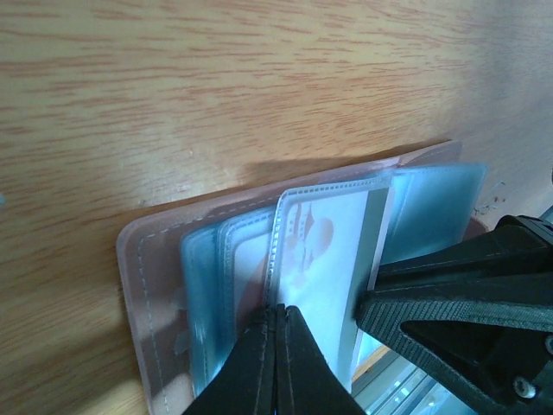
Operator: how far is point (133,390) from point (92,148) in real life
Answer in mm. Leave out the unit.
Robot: 64
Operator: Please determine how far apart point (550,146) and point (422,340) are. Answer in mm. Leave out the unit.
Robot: 277
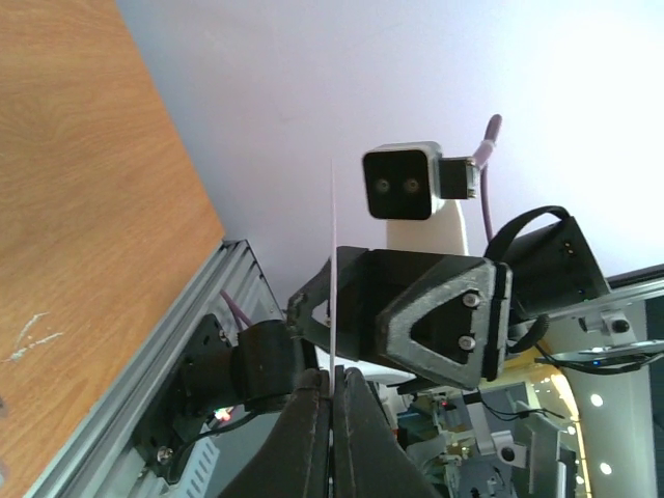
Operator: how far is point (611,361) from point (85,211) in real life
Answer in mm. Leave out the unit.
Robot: 691
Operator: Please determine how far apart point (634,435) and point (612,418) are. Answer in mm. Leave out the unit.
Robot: 178
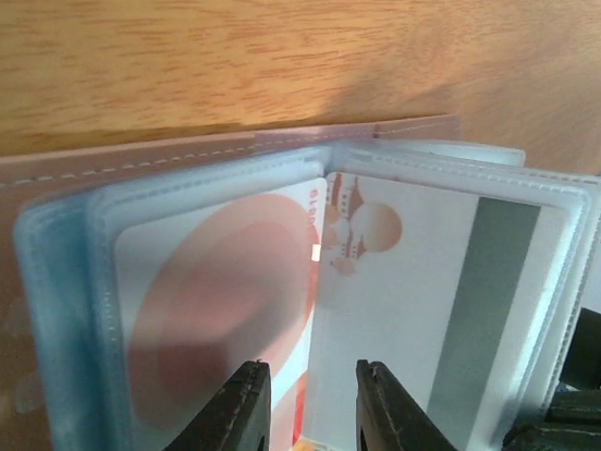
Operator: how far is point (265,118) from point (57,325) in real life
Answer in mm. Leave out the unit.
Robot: 56
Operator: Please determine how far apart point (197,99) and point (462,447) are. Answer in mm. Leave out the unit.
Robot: 108
